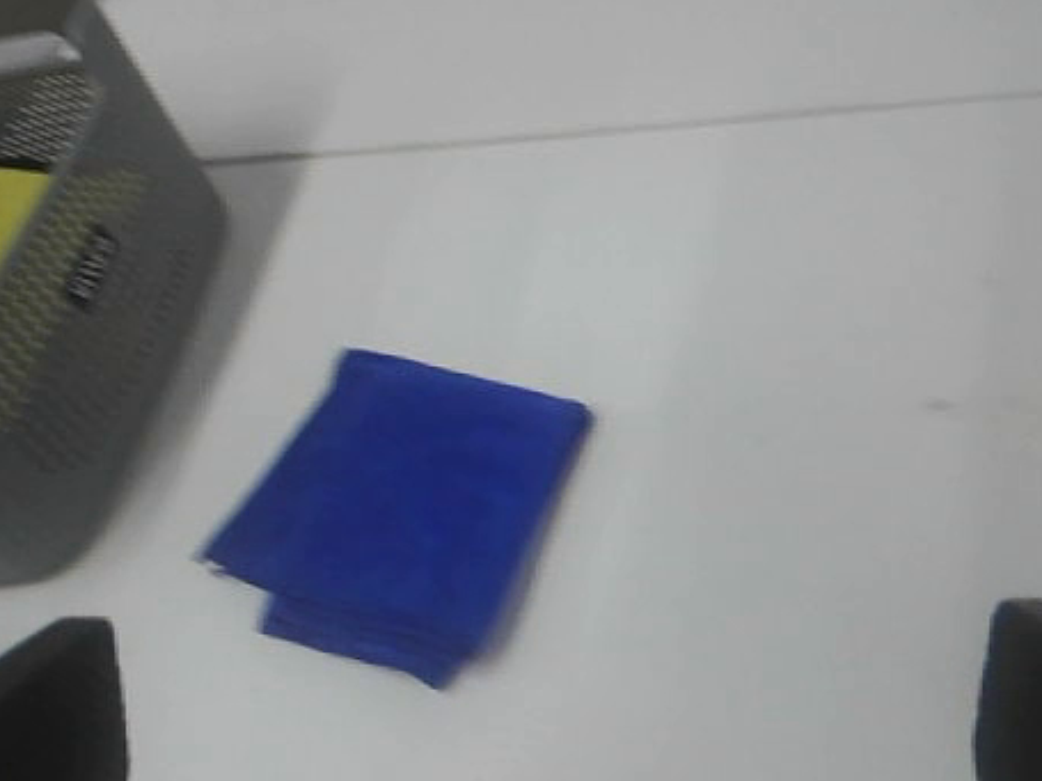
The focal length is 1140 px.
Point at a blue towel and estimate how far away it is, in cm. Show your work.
Location: (388, 534)
Edges: (328, 650), (446, 372)
Size in the image = √((446 − 328)² + (650 − 372)²) = 302 px
Real size ≈ 17.6 cm
Distance from the camera = focal length × real size / size in the image = 1140 × 17.6 / 302 = 66.4 cm
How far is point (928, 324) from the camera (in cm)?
61.2
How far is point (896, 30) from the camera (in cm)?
75.0
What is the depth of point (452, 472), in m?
0.632
